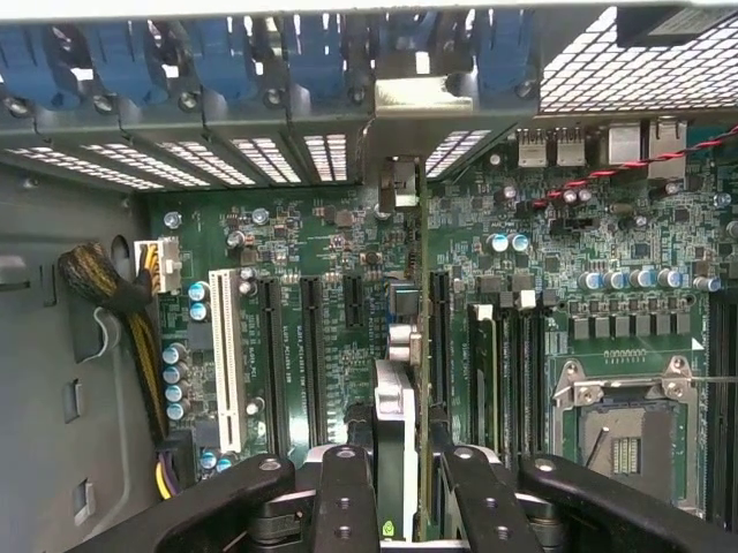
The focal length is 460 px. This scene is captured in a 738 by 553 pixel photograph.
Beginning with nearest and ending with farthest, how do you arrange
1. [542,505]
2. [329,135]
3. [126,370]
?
[542,505]
[329,135]
[126,370]

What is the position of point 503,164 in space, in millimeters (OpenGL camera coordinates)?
(65, 57, -217)

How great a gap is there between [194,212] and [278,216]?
0.040m

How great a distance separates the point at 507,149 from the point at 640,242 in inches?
3.32

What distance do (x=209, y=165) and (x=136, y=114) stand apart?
0.050 m

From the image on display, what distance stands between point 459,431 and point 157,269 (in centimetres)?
16.1

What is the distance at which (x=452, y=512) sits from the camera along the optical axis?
9.0cm

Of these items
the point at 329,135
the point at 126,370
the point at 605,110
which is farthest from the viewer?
the point at 126,370

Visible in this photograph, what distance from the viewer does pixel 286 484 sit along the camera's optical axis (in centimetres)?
9.6

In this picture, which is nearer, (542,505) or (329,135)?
(542,505)

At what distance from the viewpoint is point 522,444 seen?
0.748 feet

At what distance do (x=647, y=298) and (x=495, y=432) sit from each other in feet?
0.336

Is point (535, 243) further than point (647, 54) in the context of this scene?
Yes

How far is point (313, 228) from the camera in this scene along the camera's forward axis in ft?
0.719

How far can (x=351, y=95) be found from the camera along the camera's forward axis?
0.361 ft

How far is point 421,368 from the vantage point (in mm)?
135

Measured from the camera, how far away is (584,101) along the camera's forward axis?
169 millimetres

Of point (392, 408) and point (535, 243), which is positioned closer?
point (392, 408)

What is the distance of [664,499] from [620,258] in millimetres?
128

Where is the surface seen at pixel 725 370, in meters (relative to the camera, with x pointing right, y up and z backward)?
(0.182, -0.045, -0.228)

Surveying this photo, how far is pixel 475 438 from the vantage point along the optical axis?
226 millimetres

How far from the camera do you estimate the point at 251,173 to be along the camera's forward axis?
0.583 feet

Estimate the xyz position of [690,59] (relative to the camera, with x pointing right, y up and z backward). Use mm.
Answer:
(95, 66, -133)
